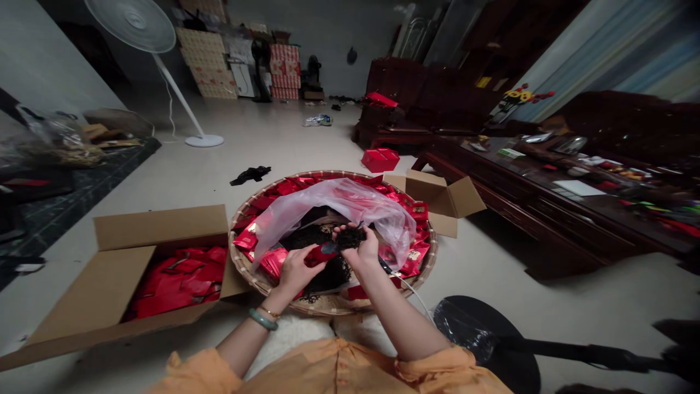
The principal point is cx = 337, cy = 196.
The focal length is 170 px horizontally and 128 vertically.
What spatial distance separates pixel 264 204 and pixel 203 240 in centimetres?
45.5

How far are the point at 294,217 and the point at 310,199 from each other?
7.5cm

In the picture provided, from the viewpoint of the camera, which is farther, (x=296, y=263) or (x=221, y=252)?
(x=221, y=252)

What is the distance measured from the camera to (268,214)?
0.479 meters

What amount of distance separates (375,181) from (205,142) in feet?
6.822

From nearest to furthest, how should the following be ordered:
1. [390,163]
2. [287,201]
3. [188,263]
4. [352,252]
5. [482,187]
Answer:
[352,252] < [287,201] < [188,263] < [482,187] < [390,163]

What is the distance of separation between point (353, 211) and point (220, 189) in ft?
4.131

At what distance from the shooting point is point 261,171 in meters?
1.407

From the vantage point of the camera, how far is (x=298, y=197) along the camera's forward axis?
0.451 m

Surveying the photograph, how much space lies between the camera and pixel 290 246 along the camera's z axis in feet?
1.752

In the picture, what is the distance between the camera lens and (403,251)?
0.498m

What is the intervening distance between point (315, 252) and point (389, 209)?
27.7 centimetres

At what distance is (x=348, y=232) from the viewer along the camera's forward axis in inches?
15.09

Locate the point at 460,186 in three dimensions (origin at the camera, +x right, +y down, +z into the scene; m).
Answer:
(0.770, -0.082, 1.068)

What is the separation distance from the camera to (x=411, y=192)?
5.538 ft

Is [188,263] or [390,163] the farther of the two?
[390,163]

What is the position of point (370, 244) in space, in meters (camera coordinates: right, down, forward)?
(0.067, 0.131, 0.350)

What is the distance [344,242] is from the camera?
38.1 centimetres

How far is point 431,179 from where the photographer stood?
4.052 feet

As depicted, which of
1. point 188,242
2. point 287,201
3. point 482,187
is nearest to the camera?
point 287,201

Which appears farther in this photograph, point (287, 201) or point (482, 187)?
point (482, 187)

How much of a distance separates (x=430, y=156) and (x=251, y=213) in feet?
5.217

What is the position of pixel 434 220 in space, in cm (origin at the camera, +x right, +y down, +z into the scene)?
(51.4, 16.5, 90.7)
